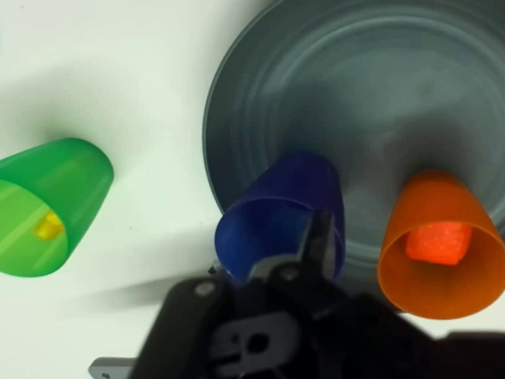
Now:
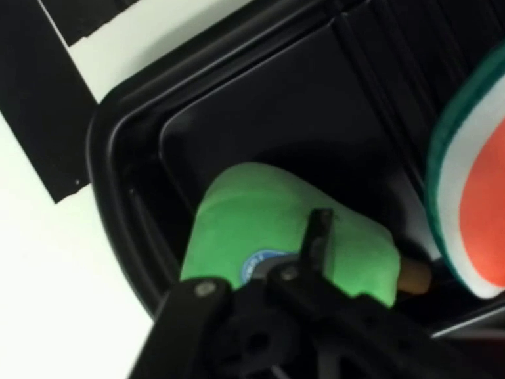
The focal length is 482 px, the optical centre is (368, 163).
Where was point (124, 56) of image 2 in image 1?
out of view
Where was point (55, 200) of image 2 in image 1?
out of view
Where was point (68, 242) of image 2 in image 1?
out of view
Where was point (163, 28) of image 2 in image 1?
out of view
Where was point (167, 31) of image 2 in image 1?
out of view
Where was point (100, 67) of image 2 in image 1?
out of view
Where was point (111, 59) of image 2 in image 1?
out of view
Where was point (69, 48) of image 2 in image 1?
out of view
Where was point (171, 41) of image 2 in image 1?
out of view
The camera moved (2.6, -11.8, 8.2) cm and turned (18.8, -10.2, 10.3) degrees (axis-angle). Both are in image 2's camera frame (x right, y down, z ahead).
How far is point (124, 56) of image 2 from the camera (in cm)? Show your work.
Match in image 1: out of view, so can't triangulate
Depth by eye: about 22.2 cm
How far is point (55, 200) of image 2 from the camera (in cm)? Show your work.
Match in image 1: out of view, so can't triangulate
Depth by eye: about 24.4 cm
